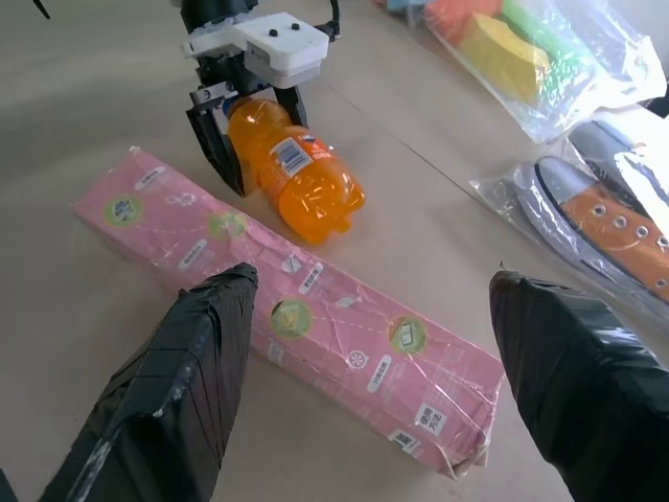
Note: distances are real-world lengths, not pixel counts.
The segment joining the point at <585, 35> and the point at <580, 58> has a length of 3.5 centimeters.
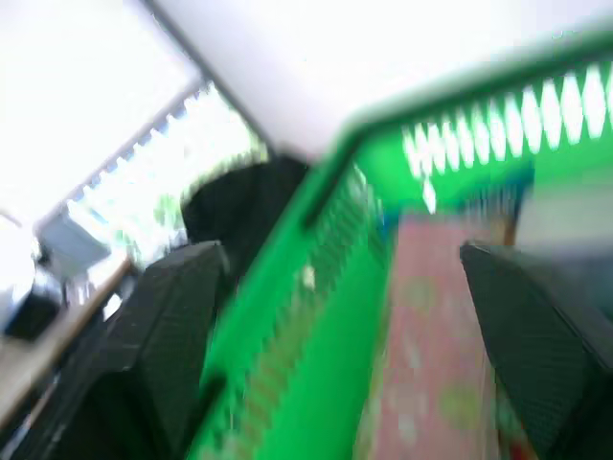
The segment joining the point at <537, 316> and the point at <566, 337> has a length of 0.8 centimeters.
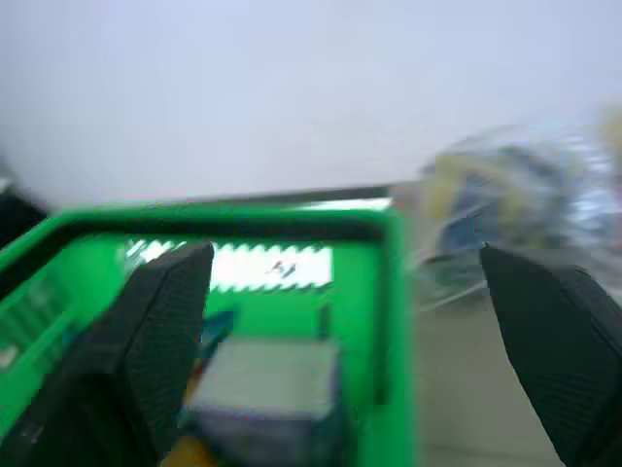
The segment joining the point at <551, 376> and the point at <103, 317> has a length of 8.2 centimeters.
